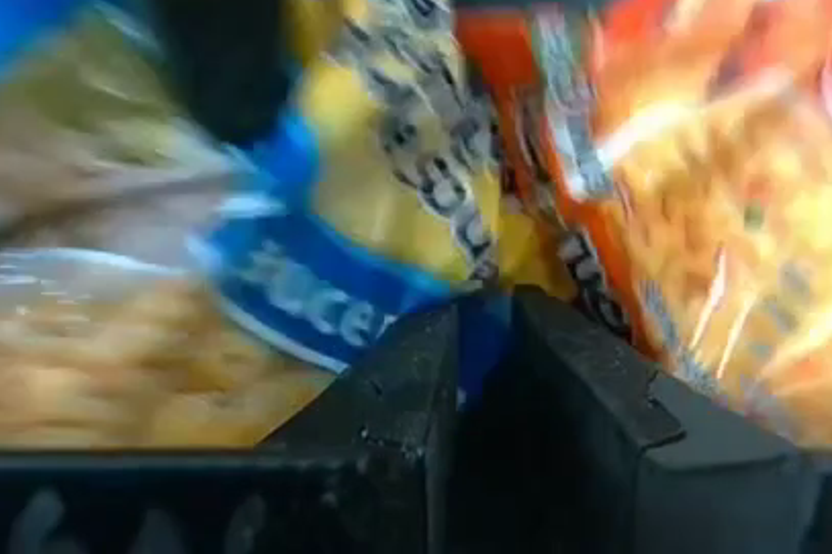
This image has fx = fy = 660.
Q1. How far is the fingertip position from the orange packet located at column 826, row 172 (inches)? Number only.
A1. 2.2

